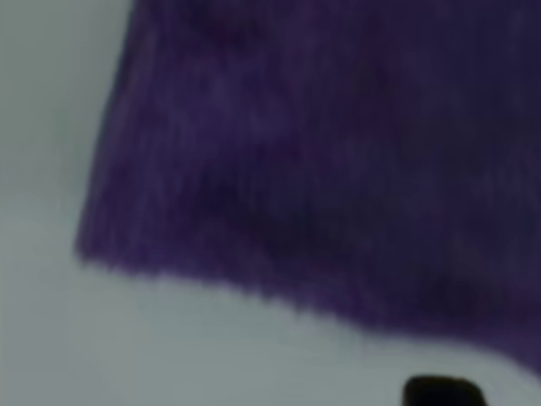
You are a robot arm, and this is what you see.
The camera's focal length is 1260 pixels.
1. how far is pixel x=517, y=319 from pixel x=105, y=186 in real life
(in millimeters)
approximately 68mm
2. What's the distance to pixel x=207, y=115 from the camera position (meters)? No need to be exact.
approximately 0.19m
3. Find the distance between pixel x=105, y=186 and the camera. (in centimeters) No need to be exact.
approximately 19cm
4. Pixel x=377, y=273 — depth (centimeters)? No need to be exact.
approximately 20cm
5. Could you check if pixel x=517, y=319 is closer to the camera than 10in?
yes
